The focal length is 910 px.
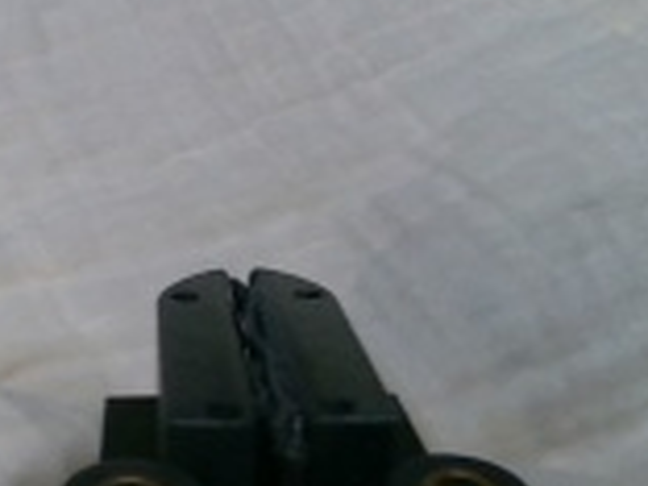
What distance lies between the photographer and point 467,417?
0.468 feet

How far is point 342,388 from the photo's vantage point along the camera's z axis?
79mm

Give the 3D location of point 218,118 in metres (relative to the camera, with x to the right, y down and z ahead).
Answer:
(-0.019, -0.022, 0.164)

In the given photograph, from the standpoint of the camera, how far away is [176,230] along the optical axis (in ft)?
0.50

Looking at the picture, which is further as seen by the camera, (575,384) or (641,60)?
(641,60)

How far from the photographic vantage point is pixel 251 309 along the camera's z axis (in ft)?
0.33

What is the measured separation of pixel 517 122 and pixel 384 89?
24 mm

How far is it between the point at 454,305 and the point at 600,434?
1.13 inches

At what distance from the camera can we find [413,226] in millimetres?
158

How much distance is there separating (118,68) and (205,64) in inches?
0.64

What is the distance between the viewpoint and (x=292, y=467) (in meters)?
0.08

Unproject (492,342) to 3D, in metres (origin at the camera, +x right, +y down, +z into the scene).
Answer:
(0.026, 0.016, 0.149)

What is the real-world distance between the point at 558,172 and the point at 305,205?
4.4 cm

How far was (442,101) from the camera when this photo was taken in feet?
0.56

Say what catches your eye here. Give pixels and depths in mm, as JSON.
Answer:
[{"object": "cloth", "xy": [114, 159], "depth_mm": 157}]

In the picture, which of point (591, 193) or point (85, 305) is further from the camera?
point (591, 193)

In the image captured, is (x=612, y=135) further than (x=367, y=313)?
Yes

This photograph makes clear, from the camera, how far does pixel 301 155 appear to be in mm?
162
